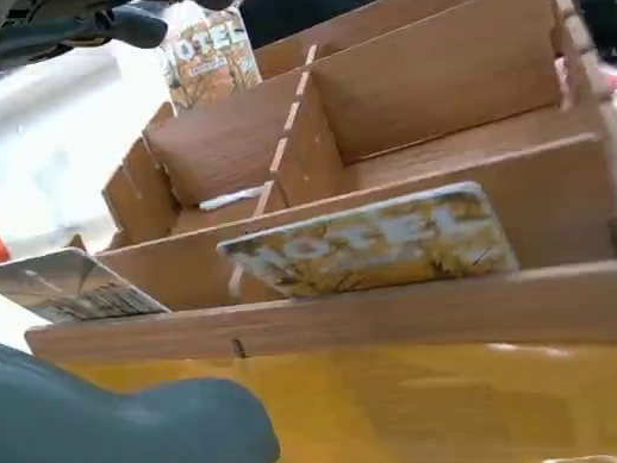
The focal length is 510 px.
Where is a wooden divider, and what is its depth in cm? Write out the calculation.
Position in the image: (455, 70)
Edges: (424, 21), (463, 127)
Size in pixels = √((463 − 424)² + (127 − 21)²) = 113 px
Actual size ≈ 5.1 cm
Depth = focal length × actual size ÷ size in pixels = 510 × 5.1 ÷ 113 = 23.0 cm
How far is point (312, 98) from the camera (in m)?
0.24
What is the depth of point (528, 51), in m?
0.21
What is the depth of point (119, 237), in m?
0.27
